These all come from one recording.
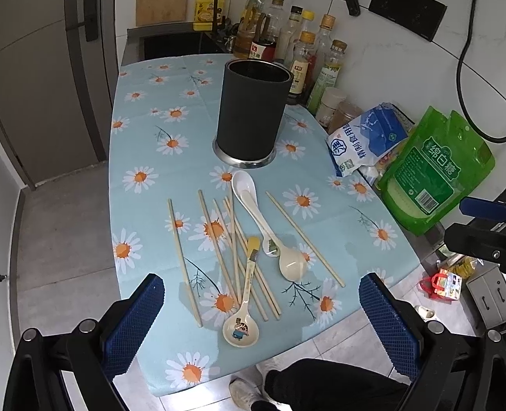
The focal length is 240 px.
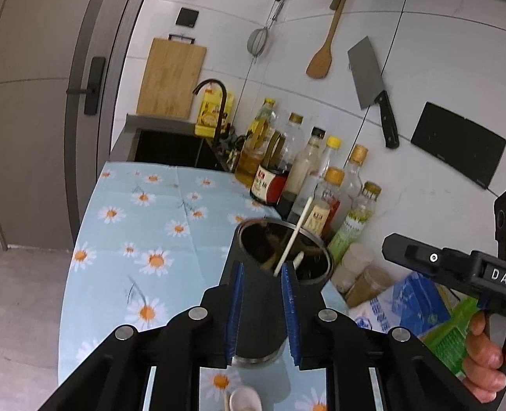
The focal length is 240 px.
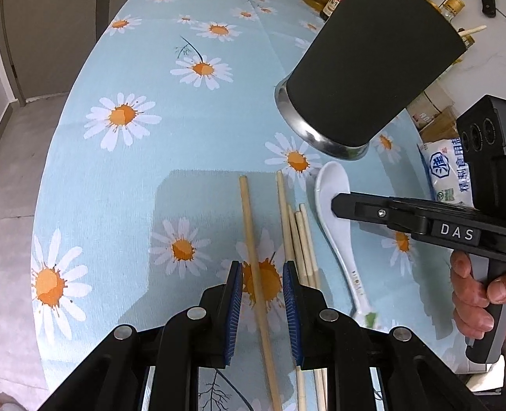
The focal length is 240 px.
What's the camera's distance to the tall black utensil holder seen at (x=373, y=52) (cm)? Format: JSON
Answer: {"answer_cm": 13.2}
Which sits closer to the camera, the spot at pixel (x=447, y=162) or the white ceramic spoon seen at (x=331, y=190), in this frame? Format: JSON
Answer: {"answer": "white ceramic spoon seen at (x=331, y=190)"}
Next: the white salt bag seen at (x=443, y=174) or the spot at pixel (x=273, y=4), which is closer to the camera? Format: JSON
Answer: {"answer": "white salt bag seen at (x=443, y=174)"}
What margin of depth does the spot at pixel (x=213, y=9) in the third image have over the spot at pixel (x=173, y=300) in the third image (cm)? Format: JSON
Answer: {"answer_cm": 16.3}
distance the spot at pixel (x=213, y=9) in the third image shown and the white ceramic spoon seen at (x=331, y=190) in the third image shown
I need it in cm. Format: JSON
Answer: {"answer_cm": 34.3}
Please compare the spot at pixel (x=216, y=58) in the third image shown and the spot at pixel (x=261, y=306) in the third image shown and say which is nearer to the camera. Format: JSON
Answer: {"answer": "spot at pixel (x=261, y=306) in the third image shown"}
